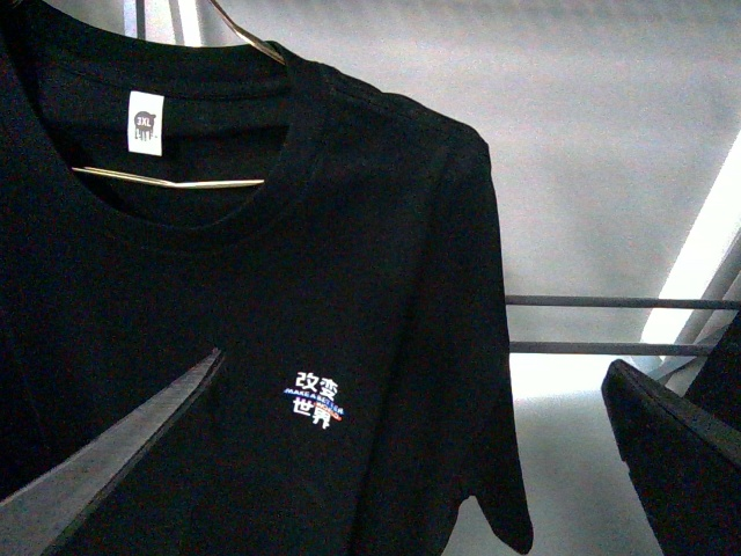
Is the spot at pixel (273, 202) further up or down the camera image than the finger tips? The spot at pixel (273, 202) is further up in the camera image.
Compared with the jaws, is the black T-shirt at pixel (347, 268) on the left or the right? That's left.
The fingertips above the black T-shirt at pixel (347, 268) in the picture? No.
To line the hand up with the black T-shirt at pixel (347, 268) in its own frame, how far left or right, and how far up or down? Go 2.3 cm left and 6.4 cm down.
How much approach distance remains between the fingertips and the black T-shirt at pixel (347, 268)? 16.9 cm more.
